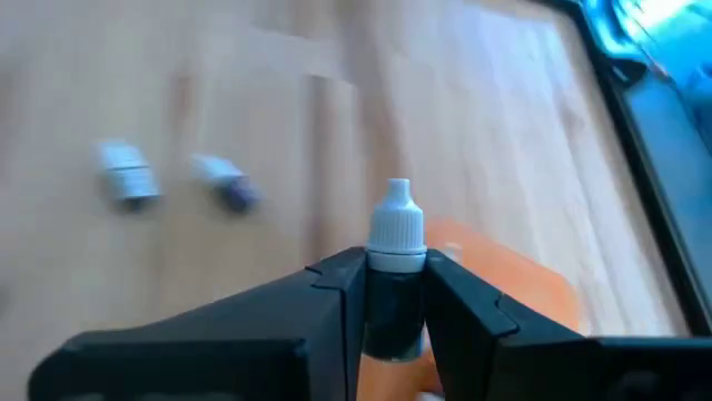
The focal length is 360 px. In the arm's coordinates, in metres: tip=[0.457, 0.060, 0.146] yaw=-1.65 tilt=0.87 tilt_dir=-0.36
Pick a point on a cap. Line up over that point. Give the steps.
Cap: pixel (396, 248)
Going straight down, the gripper lands at: (398, 262)
Gap right in the image: about -0.007 m
Gap up in the image: about -0.001 m
Image right, in the arm's axes = (cos(yaw), sin(yaw)) = (cos(-1.65), sin(-1.65)) = (-0.079, -0.997)
Image up, in the arm's axes = (-sin(yaw), cos(yaw)) = (0.997, -0.079)
Move = gap right * image right + gap up * image up = -0.007 * (-0.079, -0.997) + (-0.001) * (0.997, -0.079) = (0.000, 0.007) m
New position = tip + move = (0.457, 0.060) + (0.000, 0.007) = (0.457, 0.067) m
Length of the move = sqrt(0.000^2 + 0.007^2) = 0.007 m
Lined up to begin with (within 0.02 m)? 0.007 < 0.02, so yes
